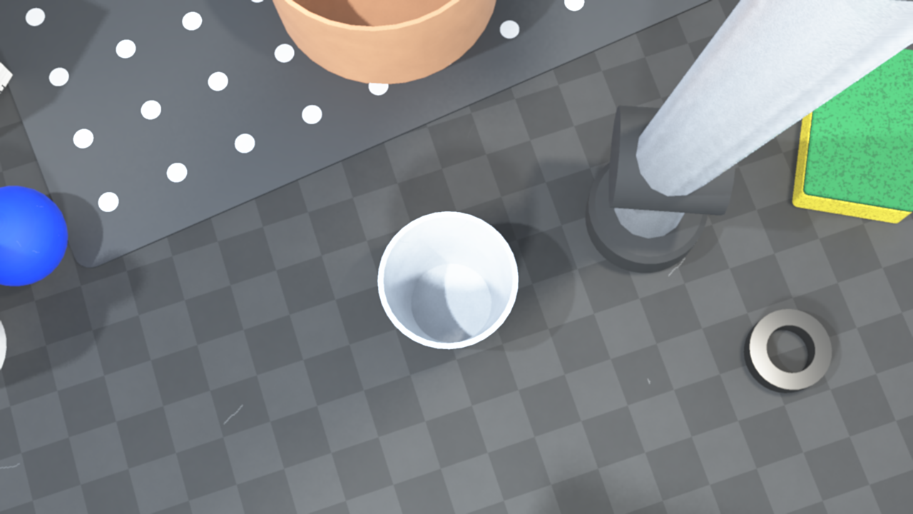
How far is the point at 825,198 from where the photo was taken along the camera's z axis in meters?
0.788

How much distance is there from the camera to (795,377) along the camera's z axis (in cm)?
76.8

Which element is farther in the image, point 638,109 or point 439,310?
point 439,310

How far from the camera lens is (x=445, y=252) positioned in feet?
2.586

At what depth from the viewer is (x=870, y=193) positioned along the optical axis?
2.561ft

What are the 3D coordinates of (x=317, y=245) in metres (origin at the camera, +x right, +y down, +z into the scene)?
(-0.096, -0.008, 0.816)

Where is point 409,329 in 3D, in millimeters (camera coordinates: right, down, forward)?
(-30, 45, 734)

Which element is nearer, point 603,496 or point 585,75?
point 603,496

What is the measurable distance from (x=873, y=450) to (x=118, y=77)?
583 millimetres

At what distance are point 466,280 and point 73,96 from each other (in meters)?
0.313

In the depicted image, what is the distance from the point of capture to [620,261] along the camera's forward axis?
78.8cm

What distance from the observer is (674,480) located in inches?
30.41

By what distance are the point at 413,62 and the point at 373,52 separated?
3.6 centimetres

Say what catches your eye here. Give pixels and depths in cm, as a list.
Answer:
- sponge (862, 147): 78.8 cm
- cup (448, 280): 80.4 cm

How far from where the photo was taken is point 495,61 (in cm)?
84.3

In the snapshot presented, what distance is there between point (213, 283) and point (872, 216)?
45.4cm

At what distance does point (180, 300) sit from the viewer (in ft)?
2.654
